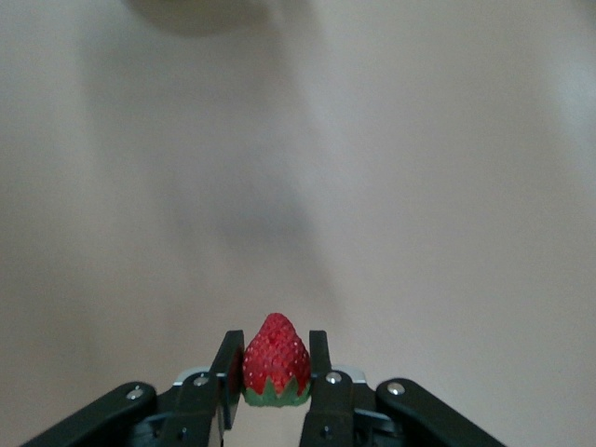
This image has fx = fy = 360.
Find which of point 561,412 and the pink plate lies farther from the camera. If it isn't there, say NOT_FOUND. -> NOT_FOUND
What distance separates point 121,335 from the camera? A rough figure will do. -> 300 millimetres.
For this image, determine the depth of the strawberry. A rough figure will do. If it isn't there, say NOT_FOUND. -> 132 millimetres.
